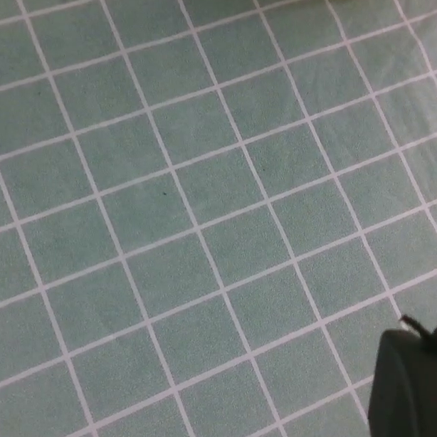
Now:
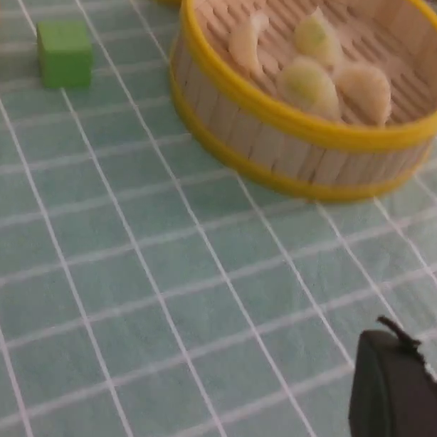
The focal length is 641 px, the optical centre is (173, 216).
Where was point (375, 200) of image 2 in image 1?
out of view
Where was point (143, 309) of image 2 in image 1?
[131, 123]
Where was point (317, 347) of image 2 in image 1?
[302, 159]
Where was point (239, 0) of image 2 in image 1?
out of view
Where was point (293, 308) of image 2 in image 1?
[283, 119]
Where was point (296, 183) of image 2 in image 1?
out of view
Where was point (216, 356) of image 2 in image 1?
[201, 170]
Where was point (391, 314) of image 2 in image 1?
[384, 124]
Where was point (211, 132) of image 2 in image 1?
out of view
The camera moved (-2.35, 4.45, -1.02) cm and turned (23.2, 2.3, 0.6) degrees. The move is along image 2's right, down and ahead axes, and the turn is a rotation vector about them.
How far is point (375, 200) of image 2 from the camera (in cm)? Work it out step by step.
Same point in image 1: out of view, so can't triangulate
Depth ≈ 48.6 cm
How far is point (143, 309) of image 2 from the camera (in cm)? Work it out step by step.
Same point in image 1: (131, 123)
Lens distortion: small
With the camera's turn undone = (131, 123) rotated by (-23.2, -2.3, -0.6) degrees = (104, 388)
Disparity in y = 388 − 309 = 79 px
Pixels from centre = 388 − 216 = 172 px
Depth = (focal length × move down − pixels from centre × move ahead) ÷ disparity = (641 × 4.45 − 172 × (-1.02)) ÷ 79 = (2852.45 − (-175.44)) ÷ 79 = 3027.89 ÷ 79 = 38.3 cm
